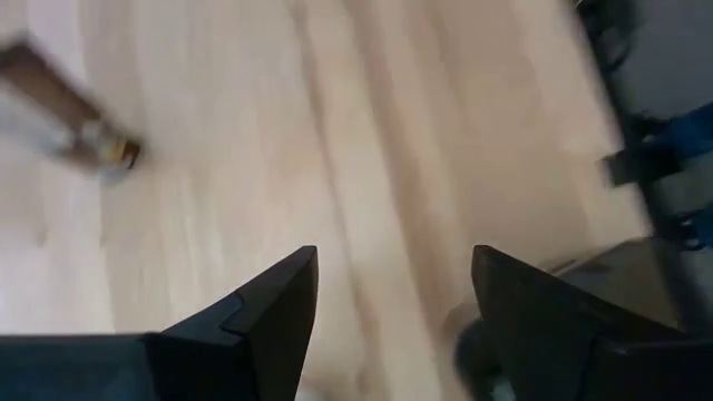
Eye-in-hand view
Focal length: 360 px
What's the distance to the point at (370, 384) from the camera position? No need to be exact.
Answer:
About 26 cm
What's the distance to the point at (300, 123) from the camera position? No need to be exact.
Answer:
About 29 cm
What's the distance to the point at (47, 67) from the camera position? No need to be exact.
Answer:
About 20 cm
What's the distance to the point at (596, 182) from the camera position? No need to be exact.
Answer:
About 28 cm
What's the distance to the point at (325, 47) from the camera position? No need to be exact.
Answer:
About 30 cm
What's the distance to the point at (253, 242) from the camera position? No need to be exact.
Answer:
About 28 cm
